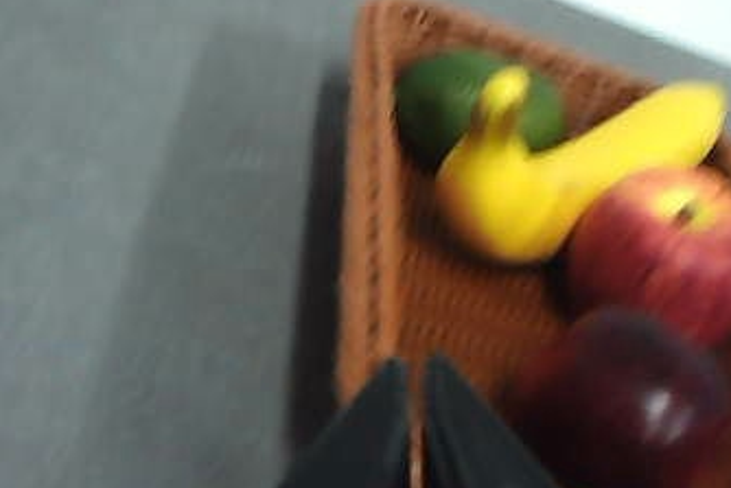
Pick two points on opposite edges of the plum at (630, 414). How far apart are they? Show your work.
Physical size: about 5.4 cm
Edge pixels: (545, 357), (705, 465)
Apparent size = sqrt((705 - 545)^2 + (465 - 357)^2) = 193 px
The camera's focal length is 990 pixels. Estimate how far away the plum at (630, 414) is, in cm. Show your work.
Distance from the camera = focal length * physical size / apparent size = 990 * 5.4 / 193 = 27.7 cm
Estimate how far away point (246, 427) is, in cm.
30.1
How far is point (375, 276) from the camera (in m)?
0.28
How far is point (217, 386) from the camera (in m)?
0.31
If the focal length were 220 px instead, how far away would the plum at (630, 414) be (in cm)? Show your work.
Distance from the camera = focal length * physical size / apparent size = 220 * 5.4 / 193 = 6.2 cm
